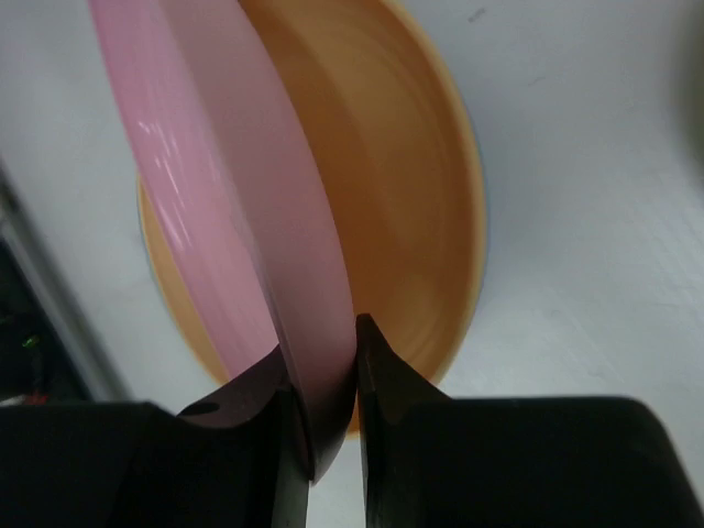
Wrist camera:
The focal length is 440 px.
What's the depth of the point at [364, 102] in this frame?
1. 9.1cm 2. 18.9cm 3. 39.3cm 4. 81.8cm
2. 18.9cm
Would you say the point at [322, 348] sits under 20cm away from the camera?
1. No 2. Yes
2. Yes
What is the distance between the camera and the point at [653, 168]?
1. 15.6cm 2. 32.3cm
1. 15.6cm
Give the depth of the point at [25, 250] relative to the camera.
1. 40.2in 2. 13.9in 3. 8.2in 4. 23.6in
2. 13.9in
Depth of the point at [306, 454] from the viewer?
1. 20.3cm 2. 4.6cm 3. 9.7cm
3. 9.7cm
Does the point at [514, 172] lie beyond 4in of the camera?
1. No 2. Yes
2. Yes
